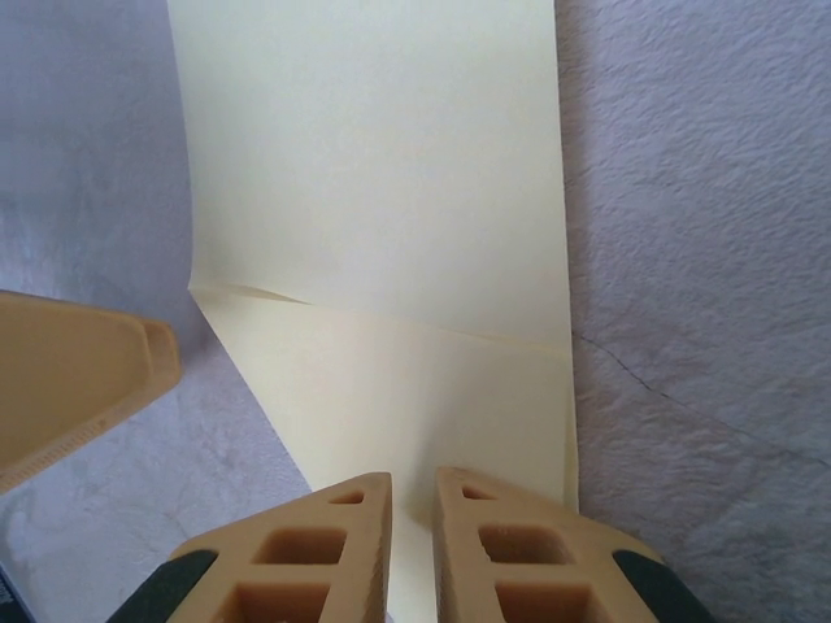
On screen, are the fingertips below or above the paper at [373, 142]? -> below
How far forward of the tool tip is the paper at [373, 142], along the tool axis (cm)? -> 2.9
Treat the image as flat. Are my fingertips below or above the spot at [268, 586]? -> above
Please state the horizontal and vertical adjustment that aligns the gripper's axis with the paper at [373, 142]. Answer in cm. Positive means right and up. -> -0.8, 5.8
